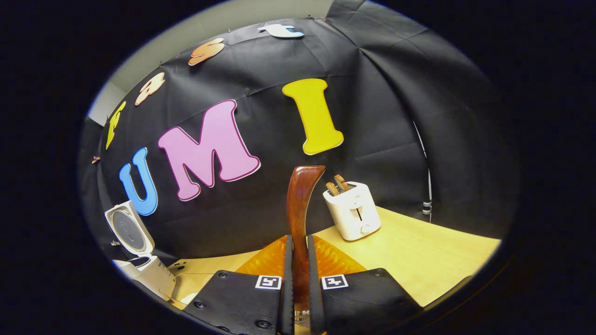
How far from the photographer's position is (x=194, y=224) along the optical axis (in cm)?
47.5

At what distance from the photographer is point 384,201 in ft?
1.773

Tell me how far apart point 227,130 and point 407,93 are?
0.710 m

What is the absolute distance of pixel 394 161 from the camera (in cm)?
49.8

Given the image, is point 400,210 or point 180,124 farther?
point 400,210

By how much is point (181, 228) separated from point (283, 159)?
57.5 centimetres

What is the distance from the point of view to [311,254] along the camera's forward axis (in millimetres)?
99

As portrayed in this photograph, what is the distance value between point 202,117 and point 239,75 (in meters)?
0.245

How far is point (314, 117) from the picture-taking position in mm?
502

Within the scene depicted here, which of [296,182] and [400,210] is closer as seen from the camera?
[296,182]

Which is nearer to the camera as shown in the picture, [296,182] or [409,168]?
[296,182]

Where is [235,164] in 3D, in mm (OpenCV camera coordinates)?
(-219, -25, 479)

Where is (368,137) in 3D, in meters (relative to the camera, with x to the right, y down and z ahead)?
(0.266, -0.148, 0.516)

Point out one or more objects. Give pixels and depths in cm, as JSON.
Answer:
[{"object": "wooden spoon", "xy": [300, 218], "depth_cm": 11.7}]

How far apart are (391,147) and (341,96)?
11.82 inches

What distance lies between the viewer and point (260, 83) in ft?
1.514

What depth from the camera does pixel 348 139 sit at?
536 millimetres

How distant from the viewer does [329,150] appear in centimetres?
53.7
